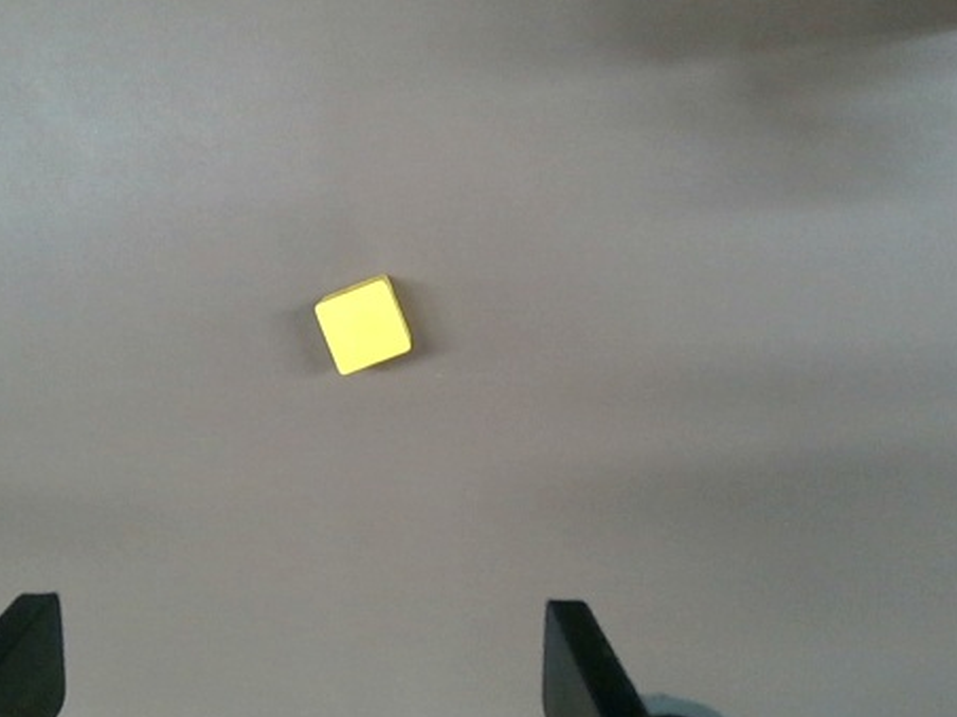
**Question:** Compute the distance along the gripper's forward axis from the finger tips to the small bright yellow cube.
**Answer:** 14.5 in

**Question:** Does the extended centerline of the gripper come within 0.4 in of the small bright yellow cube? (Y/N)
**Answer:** N

